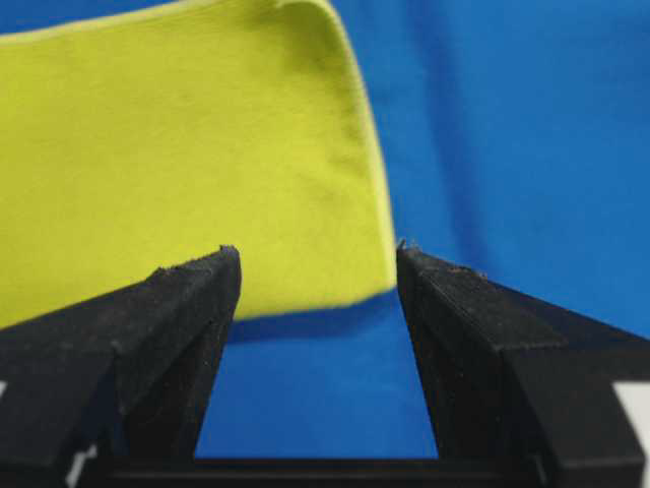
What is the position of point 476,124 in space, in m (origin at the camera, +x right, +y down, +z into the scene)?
(0.065, -0.046, 0.257)

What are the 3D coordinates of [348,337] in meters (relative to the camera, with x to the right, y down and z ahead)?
(0.013, 0.036, 0.240)

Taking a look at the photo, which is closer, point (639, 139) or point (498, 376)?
point (498, 376)

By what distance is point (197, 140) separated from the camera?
25.1 centimetres

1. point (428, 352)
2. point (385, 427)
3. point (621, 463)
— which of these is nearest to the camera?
point (621, 463)

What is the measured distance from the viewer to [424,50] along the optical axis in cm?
26.7

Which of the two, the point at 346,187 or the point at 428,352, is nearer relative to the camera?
the point at 428,352

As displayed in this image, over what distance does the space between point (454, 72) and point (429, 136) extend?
3.0 cm

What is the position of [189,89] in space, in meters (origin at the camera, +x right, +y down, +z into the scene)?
(-0.049, -0.059, 0.256)

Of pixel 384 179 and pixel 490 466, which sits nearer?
pixel 490 466

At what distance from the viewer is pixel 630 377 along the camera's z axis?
0.086 meters

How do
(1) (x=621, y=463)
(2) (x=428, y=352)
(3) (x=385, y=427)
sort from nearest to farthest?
(1) (x=621, y=463)
(2) (x=428, y=352)
(3) (x=385, y=427)

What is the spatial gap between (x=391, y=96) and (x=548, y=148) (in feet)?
0.215

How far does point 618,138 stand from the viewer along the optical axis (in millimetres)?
252

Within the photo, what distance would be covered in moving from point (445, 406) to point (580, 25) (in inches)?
7.93

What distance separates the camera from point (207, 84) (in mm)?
257

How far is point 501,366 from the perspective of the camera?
0.092 meters

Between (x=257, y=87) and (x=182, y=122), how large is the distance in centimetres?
3.3

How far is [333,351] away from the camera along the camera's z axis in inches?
9.39

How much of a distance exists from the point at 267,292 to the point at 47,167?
0.332 feet

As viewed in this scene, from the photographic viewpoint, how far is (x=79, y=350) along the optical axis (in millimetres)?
93

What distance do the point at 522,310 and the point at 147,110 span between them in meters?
0.187

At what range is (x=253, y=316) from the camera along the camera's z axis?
0.755 feet
